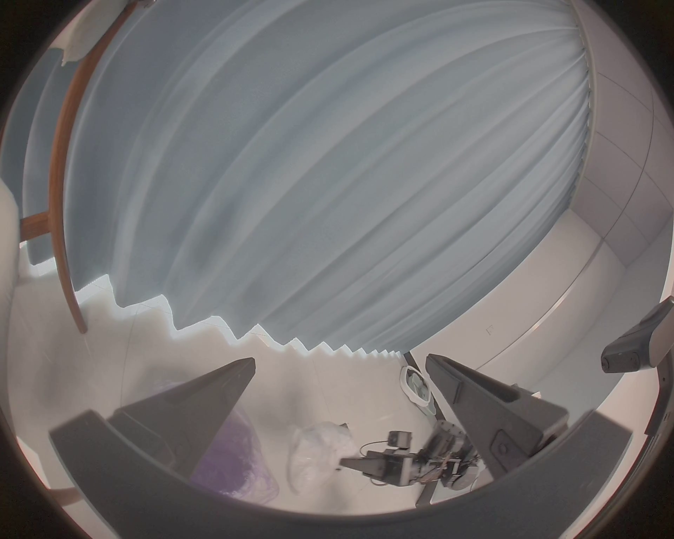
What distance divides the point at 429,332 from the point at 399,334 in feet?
1.991

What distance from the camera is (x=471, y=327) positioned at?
63.15 inches

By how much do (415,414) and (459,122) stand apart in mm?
1919

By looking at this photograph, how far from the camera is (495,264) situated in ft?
3.348

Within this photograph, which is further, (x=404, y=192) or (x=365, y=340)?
(x=365, y=340)

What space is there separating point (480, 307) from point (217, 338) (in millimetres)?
2223

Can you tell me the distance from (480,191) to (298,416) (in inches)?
42.56

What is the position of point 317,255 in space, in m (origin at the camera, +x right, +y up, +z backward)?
(-0.050, 0.039, -0.484)

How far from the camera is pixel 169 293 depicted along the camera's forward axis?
17.82 inches

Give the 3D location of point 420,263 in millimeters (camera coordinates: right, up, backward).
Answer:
(335, 26, -692)

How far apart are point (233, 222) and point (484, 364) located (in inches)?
89.76

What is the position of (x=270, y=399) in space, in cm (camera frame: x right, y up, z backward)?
(-24.8, -48.6, -57.1)

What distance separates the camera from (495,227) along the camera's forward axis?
682 millimetres

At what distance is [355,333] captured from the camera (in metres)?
1.008

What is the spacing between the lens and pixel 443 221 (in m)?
0.549

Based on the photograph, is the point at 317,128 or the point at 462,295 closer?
the point at 317,128

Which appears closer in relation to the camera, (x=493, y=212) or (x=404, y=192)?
(x=404, y=192)

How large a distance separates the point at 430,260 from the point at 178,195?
807mm

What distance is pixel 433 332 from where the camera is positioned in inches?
67.11

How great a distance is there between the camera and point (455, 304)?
1.232m

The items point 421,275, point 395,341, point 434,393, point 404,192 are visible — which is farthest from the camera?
point 434,393

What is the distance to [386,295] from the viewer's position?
29.70 inches

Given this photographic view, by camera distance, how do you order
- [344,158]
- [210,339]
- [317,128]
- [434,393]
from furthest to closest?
[434,393] → [210,339] → [344,158] → [317,128]
